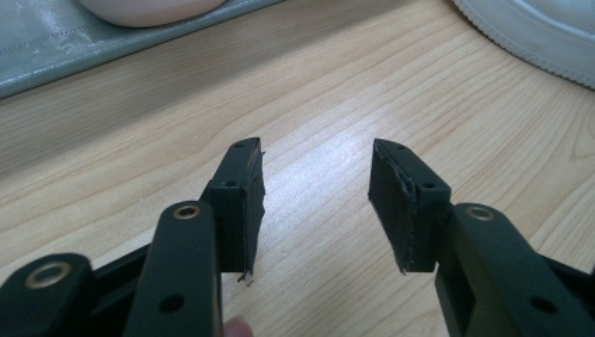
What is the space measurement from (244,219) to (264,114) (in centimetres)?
9.8

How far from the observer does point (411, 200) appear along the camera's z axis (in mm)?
80

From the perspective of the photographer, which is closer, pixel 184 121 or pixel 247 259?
pixel 247 259

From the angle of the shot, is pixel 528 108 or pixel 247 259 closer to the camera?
pixel 247 259

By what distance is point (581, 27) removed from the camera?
0.196 meters

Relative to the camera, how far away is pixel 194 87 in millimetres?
168

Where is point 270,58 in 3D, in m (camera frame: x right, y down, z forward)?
(-0.017, -0.068, 0.188)

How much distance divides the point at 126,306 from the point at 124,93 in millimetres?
132

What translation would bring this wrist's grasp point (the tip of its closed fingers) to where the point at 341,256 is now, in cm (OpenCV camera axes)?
(1.5, 4.4, 2.9)

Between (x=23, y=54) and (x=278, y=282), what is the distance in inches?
6.84

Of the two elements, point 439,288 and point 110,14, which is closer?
point 439,288

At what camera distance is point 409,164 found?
0.298 ft

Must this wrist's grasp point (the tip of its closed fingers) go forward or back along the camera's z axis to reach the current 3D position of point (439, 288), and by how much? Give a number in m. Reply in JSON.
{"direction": "back", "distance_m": 0.031}

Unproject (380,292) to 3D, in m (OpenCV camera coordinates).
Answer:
(0.036, 0.054, 0.131)

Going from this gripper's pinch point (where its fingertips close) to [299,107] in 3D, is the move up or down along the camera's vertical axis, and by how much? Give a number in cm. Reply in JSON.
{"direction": "up", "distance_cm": 3.0}

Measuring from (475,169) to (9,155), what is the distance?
23.2 cm

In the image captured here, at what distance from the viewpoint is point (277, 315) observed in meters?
0.122

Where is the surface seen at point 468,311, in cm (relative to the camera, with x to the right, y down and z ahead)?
(3.7, 3.1, 6.6)

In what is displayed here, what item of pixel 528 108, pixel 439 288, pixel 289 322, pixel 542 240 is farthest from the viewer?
pixel 528 108

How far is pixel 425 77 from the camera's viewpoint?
200 mm

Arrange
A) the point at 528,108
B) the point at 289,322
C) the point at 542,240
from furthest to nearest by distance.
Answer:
the point at 528,108 > the point at 542,240 > the point at 289,322

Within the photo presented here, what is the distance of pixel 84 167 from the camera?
0.138m

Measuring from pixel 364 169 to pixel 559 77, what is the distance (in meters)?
0.181

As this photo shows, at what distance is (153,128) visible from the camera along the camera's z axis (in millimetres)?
153

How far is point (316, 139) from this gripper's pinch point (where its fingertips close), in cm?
5.8

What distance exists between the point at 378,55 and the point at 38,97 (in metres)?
0.195

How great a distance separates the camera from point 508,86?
209 mm
